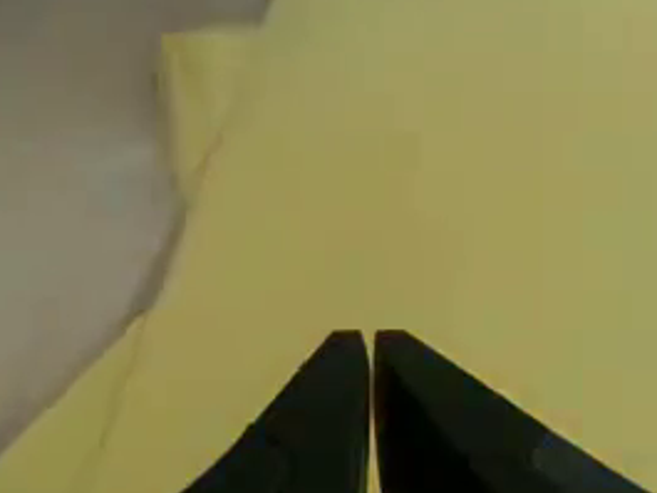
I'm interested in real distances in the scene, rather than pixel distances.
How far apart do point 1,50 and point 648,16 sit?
6.97 inches

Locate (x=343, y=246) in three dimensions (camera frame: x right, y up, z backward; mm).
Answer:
(3, 0, -199)

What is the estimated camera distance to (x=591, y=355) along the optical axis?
20.5cm

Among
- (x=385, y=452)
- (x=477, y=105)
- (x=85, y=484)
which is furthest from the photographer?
(x=477, y=105)

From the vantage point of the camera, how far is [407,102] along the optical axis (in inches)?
8.35

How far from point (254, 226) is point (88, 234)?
0.040 m

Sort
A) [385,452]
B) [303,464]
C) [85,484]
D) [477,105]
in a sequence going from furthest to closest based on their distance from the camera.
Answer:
[477,105] > [85,484] > [385,452] > [303,464]

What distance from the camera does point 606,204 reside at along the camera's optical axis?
0.216 m

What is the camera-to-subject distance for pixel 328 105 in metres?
0.207

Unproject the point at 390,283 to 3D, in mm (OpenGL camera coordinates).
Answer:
(15, -9, -199)

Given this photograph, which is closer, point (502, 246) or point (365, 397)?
point (365, 397)

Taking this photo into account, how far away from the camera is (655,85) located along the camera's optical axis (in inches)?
8.98

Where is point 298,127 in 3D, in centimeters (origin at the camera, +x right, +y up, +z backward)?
(-0.8, 3.0, -20.4)

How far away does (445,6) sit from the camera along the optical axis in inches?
8.69

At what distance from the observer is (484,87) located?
0.217 metres

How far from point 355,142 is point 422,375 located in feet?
0.414

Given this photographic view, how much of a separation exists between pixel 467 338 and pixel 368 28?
0.280ft

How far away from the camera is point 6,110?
18.5 centimetres

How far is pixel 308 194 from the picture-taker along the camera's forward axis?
200 millimetres

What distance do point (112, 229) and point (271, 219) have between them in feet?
0.126

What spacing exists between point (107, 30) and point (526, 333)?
12.8cm

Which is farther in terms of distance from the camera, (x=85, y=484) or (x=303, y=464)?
(x=85, y=484)
